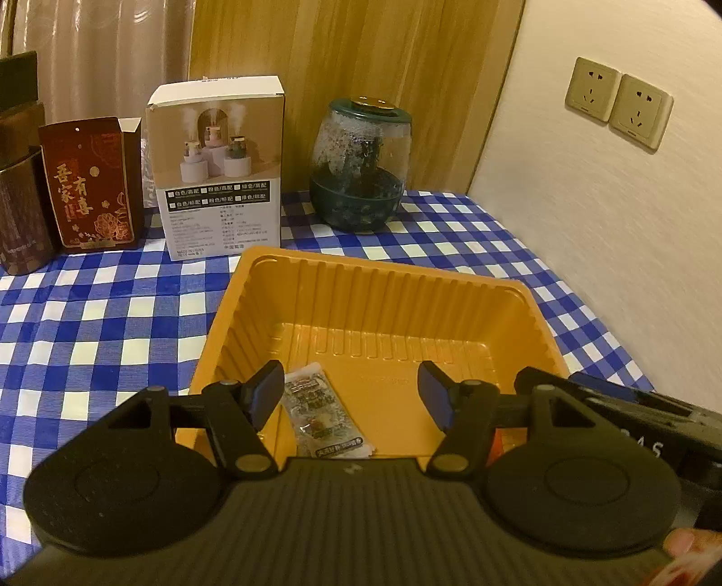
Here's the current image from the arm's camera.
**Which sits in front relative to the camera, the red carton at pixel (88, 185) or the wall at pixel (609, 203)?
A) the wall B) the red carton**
B) the red carton

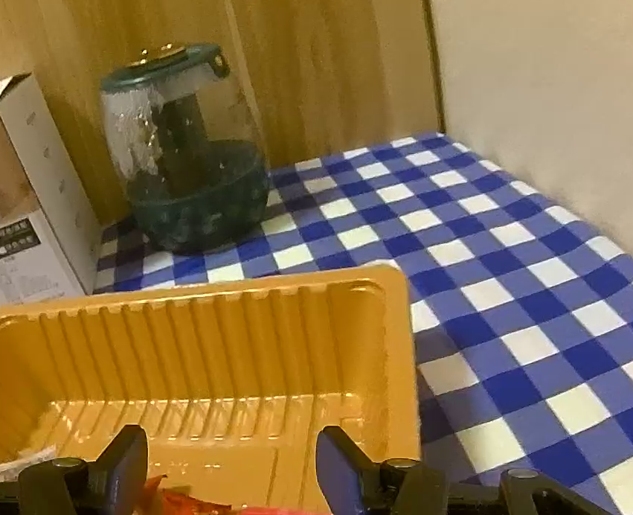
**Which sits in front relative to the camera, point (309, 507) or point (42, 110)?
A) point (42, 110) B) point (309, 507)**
B) point (309, 507)

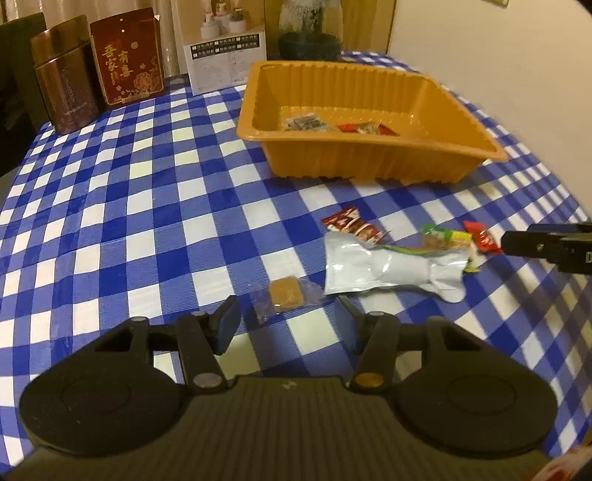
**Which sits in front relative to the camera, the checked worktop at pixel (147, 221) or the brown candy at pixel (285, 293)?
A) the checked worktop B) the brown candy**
B) the brown candy

